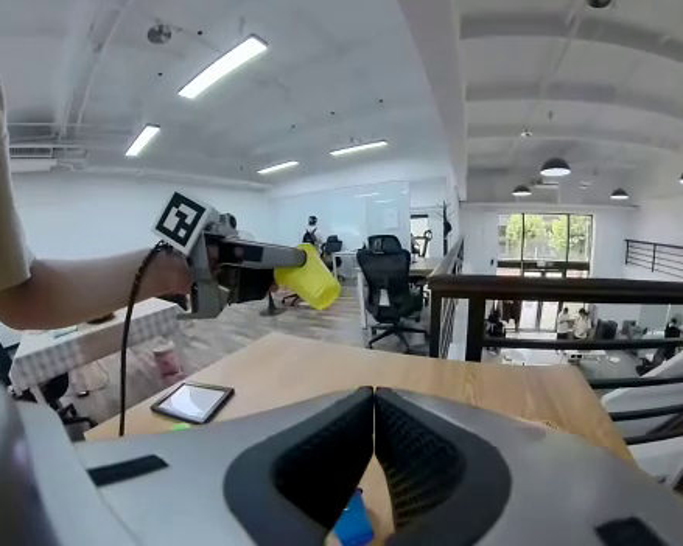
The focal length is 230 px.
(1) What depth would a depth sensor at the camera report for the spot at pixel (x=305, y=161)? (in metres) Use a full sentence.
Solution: The depth of the spot at pixel (x=305, y=161) is 6.1 m.
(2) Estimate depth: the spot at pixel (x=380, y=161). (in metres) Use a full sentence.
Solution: From the lens, the spot at pixel (x=380, y=161) is about 5.4 m away.
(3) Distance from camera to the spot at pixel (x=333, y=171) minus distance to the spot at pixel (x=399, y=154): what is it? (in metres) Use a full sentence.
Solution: The extra depth of the spot at pixel (x=333, y=171) over the spot at pixel (x=399, y=154) is 0.9 m.
